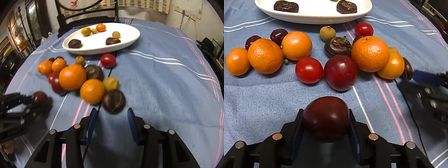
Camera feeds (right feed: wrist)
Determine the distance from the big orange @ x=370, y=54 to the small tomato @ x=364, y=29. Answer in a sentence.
I'd say 0.091 m.
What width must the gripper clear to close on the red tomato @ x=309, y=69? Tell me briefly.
Somewhere near 0.029 m.
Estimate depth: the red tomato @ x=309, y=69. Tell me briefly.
0.130 m or so.
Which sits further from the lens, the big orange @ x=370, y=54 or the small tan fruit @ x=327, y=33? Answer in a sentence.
The small tan fruit lies farther out.
